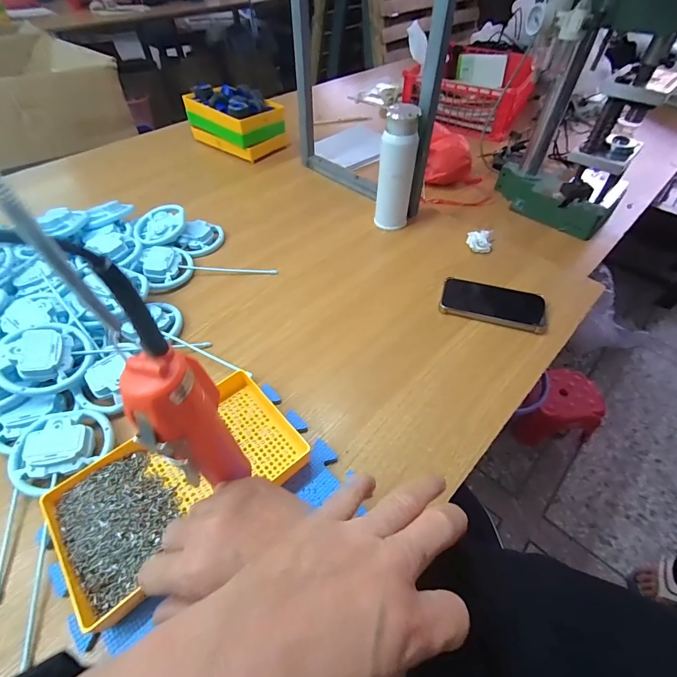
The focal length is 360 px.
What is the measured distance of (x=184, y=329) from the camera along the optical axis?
0.572 m

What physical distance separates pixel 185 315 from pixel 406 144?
0.487 meters

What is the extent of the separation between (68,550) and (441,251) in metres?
0.699

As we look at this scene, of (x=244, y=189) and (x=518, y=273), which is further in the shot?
(x=244, y=189)

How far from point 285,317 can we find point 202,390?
387 mm

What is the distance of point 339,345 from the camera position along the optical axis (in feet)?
1.786

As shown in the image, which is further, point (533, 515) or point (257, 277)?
point (533, 515)

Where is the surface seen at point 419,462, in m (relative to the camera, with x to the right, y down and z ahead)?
(0.098, 0.150, 0.437)

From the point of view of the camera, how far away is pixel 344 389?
1.625 ft

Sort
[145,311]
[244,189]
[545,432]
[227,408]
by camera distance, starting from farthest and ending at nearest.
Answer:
[545,432]
[244,189]
[227,408]
[145,311]

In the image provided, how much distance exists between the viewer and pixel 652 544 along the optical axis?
1.113 meters

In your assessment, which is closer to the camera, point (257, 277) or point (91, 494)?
point (91, 494)

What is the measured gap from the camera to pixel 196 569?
195 millimetres

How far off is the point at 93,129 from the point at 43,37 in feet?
2.267

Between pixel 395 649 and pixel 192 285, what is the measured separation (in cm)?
61.4

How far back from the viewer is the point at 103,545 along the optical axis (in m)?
0.343

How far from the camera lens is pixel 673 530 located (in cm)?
113.9

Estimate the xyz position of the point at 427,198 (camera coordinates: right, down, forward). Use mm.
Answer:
(219, -346, 890)

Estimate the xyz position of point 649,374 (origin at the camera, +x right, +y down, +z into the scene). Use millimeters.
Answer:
(1320, 154, 1528)

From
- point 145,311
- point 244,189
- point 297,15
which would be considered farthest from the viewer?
point 244,189

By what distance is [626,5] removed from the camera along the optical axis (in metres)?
0.605

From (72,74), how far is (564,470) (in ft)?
6.796

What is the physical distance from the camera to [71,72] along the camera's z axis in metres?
1.137
